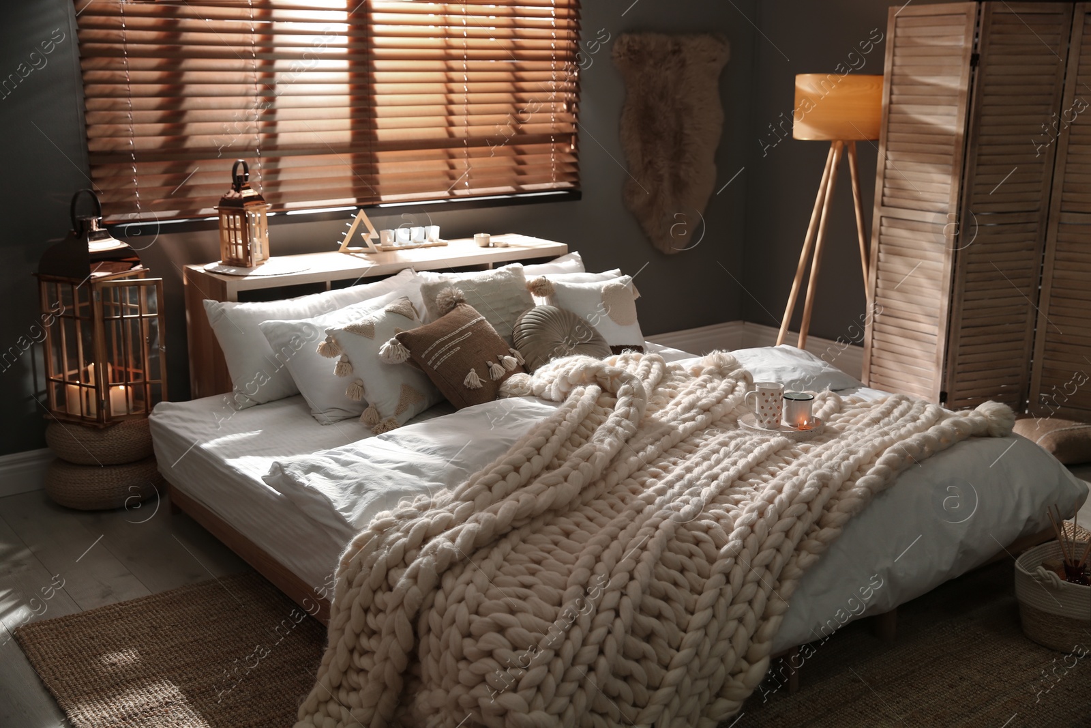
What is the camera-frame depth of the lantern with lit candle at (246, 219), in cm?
349.2
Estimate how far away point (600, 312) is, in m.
3.639
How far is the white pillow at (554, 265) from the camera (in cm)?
396.5
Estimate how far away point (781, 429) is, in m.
2.645
